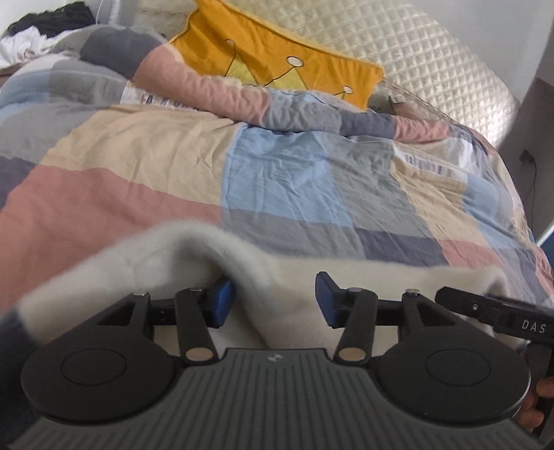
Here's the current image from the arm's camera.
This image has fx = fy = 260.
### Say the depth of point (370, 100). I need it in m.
Roughly 0.804 m from the viewpoint.

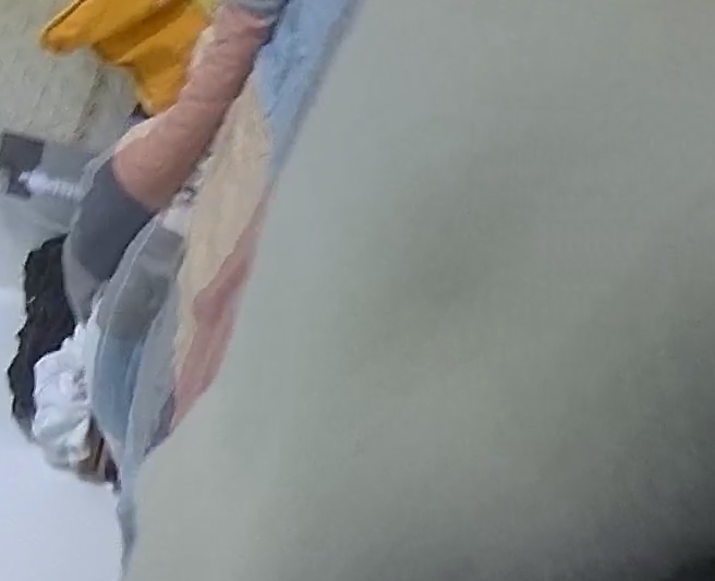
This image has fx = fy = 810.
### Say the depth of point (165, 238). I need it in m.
Roughly 0.885 m from the viewpoint.

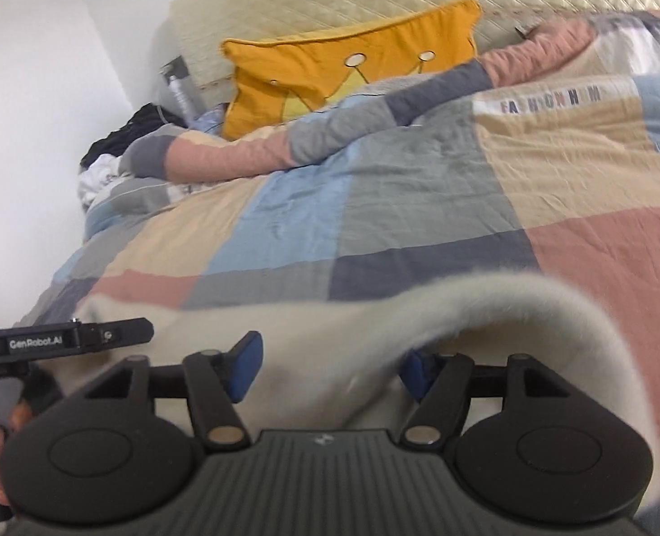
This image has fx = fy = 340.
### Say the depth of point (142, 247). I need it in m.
Roughly 0.477 m from the viewpoint.

